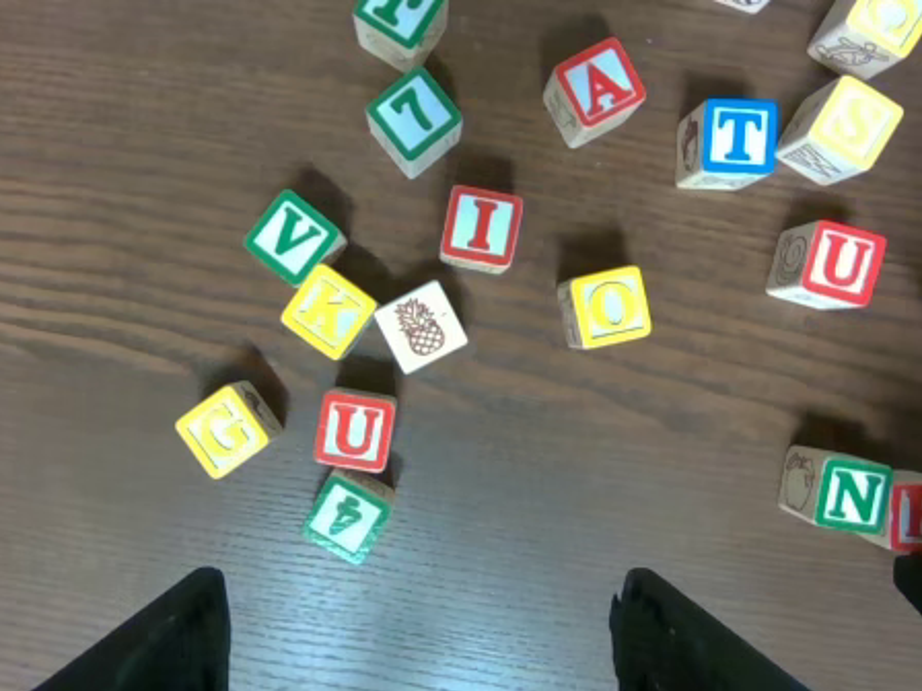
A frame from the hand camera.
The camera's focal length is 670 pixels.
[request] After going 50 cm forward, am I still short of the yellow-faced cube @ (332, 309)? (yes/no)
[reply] No.
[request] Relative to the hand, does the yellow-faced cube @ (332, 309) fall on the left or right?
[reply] left
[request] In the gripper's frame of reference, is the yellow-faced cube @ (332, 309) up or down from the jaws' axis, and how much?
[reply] 2.7 cm down.
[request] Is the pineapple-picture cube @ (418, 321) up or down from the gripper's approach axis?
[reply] Down.
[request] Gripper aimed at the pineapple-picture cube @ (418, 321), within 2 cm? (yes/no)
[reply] No.
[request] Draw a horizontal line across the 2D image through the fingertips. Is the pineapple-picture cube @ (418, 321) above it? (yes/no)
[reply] Yes.
